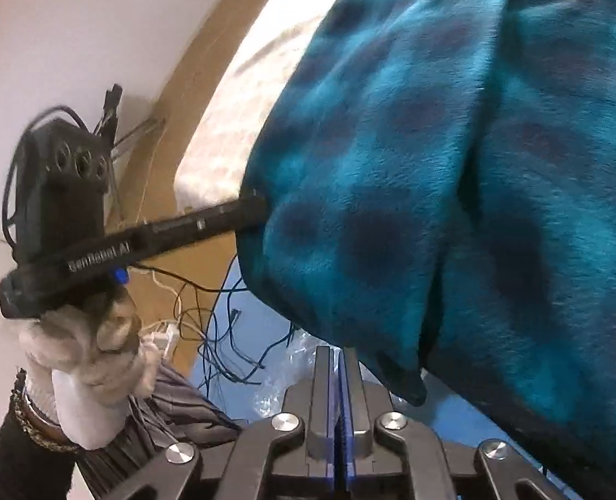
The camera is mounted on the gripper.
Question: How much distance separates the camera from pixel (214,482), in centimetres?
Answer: 6.2 cm

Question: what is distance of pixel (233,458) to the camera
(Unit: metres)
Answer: 0.064 m

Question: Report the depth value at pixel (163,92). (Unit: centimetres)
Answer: 215.8 cm

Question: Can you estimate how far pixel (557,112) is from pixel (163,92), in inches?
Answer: 104.0 in

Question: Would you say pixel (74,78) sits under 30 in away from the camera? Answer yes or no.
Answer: no

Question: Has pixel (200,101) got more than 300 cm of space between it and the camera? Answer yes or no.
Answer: no

